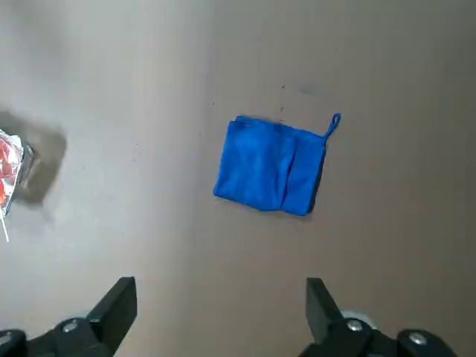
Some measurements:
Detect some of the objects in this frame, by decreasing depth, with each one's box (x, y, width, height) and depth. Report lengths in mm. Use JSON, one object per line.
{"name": "clear plastic package", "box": [0, 129, 33, 87], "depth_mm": 510}
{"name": "blue cloth", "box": [213, 113, 128, 103], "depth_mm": 491}

